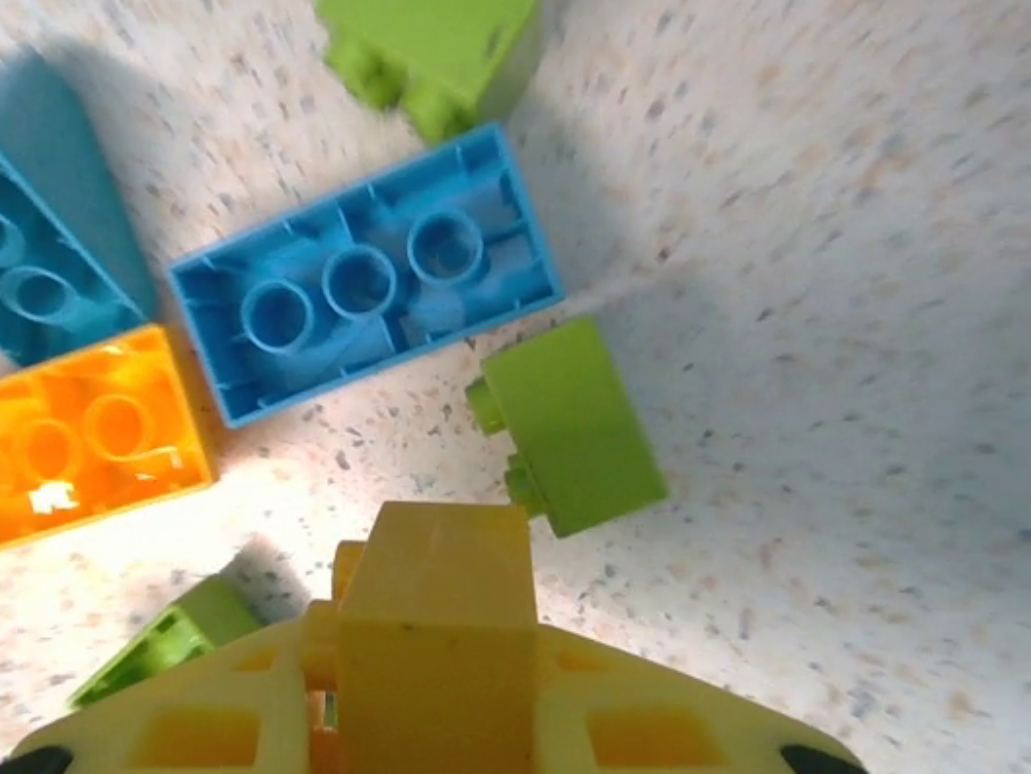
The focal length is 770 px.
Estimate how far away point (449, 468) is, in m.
0.15
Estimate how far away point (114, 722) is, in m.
0.07
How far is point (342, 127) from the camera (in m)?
0.15
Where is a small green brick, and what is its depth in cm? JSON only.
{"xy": [564, 424], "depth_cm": 12.0}
